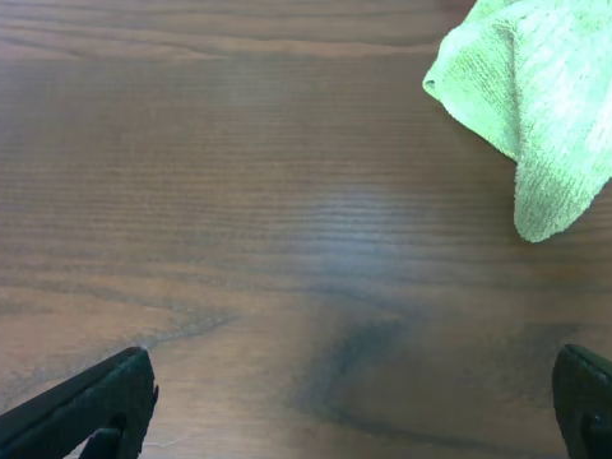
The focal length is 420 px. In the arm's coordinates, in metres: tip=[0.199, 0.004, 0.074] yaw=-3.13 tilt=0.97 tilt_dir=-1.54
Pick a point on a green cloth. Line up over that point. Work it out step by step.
Green cloth: pixel (593, 83)
Where the gripper would land: (351, 423)
Gap right in the image ~ 0.110 m
Gap up in the image ~ 0.133 m
Image right, in the arm's axes = (cos(yaw), sin(yaw)) = (cos(-3.13), sin(-3.13)) = (-1.000, -0.012)
Image up, in the arm's axes = (-sin(yaw), cos(yaw)) = (0.012, -1.000)
Move = gap right * image right + gap up * image up = 0.110 * (-1.000, -0.012) + 0.133 * (0.012, -1.000) = (-0.108, -0.134) m
Goal = tip + move = (0.199, 0.004) + (-0.108, -0.134) = (0.091, -0.130) m
Distance to move = sqrt((-0.108)**2 + (-0.134)**2) = 0.172 m
Already lined up (within 0.02 m)? 0.172 >= 0.02, so no
